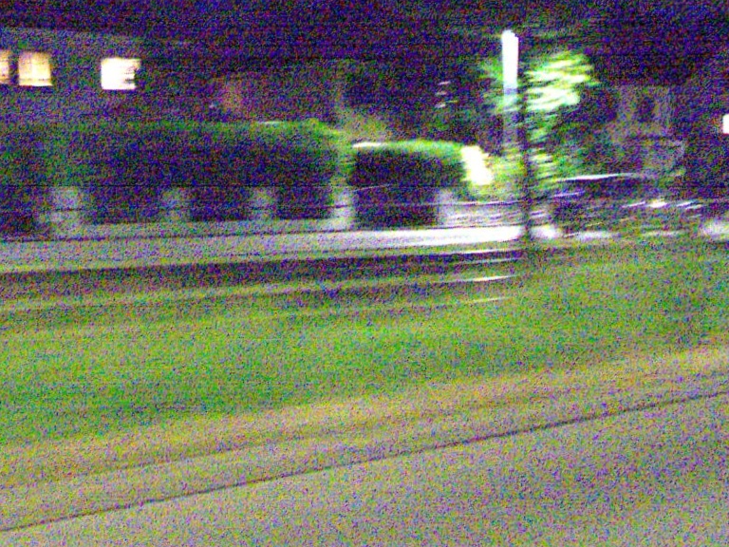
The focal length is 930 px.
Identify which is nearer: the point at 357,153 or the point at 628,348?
the point at 628,348

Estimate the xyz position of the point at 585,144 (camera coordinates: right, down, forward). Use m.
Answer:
(8.09, -4.74, 37.09)

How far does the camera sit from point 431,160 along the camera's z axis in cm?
2902

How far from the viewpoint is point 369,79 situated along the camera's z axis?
135ft

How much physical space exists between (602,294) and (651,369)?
3.77 feet

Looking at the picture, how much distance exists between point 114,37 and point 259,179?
37.4ft

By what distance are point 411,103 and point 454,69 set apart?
412cm

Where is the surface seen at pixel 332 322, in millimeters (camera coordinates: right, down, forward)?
(-232, 315, 6471)

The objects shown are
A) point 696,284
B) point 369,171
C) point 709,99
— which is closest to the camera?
point 696,284

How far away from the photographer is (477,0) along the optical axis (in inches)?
850

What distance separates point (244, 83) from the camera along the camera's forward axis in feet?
145

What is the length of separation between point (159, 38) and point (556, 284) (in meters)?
23.6

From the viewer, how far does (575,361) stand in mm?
7078

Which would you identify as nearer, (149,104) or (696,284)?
(696,284)

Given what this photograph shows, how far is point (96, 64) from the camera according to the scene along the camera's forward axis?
32265 mm

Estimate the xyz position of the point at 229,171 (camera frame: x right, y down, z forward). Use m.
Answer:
(-3.58, -2.57, 24.50)

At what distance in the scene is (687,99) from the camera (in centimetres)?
6847

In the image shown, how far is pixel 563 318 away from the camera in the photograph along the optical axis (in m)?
7.77

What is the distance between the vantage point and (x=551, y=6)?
73.9 feet

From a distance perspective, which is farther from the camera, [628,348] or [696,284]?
[696,284]

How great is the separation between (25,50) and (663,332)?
2758cm

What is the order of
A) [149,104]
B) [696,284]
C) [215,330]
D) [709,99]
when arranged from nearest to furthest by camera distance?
[215,330], [696,284], [149,104], [709,99]

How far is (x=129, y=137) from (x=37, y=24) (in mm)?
11046
